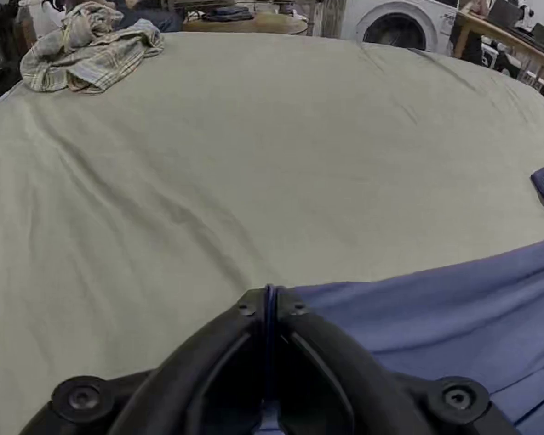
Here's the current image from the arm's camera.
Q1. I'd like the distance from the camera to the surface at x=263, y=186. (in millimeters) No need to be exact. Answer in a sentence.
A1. I'd say 254 millimeters.

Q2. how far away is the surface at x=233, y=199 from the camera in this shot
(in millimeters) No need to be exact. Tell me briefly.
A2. Estimated at 241 millimeters.

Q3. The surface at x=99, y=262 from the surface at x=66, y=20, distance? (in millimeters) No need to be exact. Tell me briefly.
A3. Just about 622 millimeters.

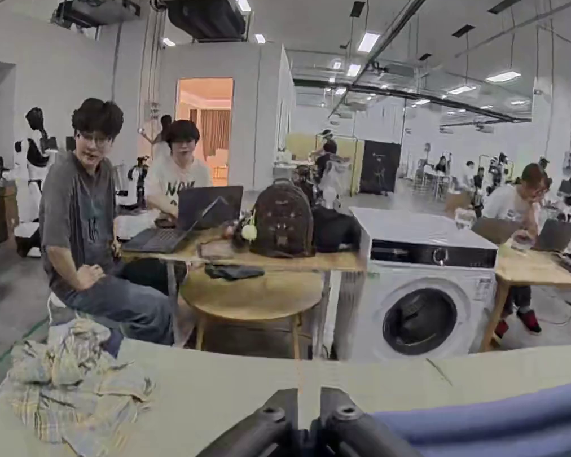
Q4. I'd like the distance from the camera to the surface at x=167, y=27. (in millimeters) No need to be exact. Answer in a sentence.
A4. I'd say 5295 millimeters.

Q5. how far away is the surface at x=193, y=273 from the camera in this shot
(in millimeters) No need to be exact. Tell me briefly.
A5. Estimated at 1741 millimeters.

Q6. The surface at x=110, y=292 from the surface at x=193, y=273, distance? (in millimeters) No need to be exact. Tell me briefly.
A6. Just about 617 millimeters.

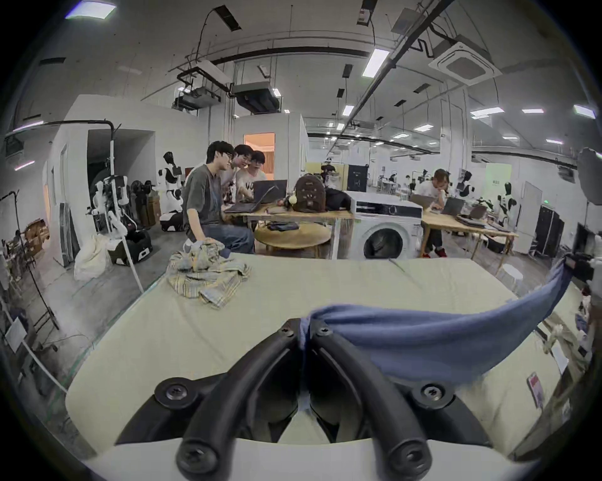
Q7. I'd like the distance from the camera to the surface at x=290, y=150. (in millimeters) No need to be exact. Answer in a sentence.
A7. I'd say 5406 millimeters.

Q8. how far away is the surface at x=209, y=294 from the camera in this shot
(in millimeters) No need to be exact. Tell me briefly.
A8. Estimated at 584 millimeters.

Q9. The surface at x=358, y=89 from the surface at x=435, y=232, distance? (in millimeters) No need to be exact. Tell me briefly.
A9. Just about 7130 millimeters.

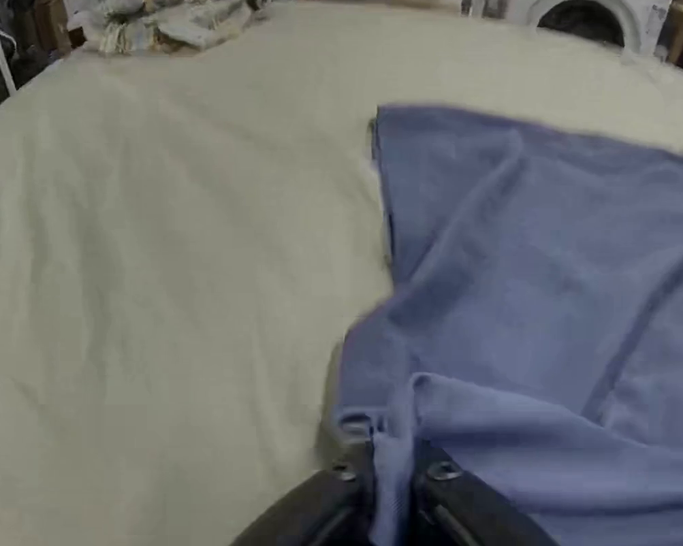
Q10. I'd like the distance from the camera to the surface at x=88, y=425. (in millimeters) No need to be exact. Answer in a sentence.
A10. I'd say 180 millimeters.

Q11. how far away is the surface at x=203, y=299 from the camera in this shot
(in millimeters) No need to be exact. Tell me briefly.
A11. Estimated at 229 millimeters.

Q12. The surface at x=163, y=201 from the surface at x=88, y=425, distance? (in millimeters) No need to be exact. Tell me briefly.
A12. Just about 176 millimeters.

